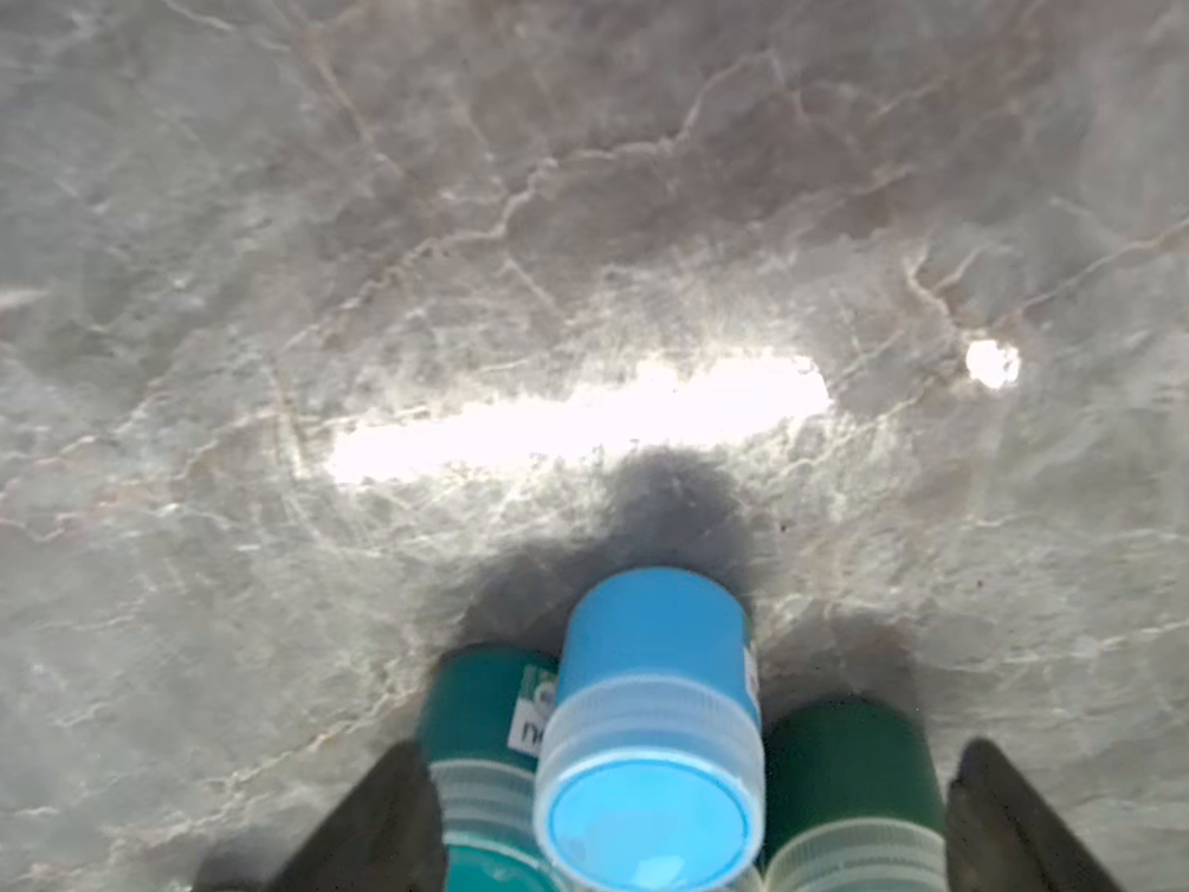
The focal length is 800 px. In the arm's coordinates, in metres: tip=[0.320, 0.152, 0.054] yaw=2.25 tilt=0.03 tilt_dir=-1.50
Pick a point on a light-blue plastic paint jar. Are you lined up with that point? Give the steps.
Light-blue plastic paint jar: pixel (650, 770)
Going straight down, the gripper lands at: (694, 538)
Offset right in the image ~ -0.006 m
Offset up in the image ~ -0.012 m
Image right, in the arm's axes = (cos(yaw), sin(yaw)) = (cos(2.25), sin(2.25)) = (-0.628, 0.778)
Image up, in the arm's axes = (-sin(yaw), cos(yaw)) = (-0.778, -0.628)
Move = offset right * image right + offset up * image up = -0.006 * (-0.628, 0.778) + (-0.012) * (-0.778, -0.628) = (0.013, 0.003) m
New position = tip + move = (0.320, 0.152) + (0.013, 0.003) = (0.333, 0.155) m
Distance to move = sqrt(0.013**2 + 0.003**2) = 0.013 m
Lined up (within 0.02 m)? 0.013 < 0.02, so yes
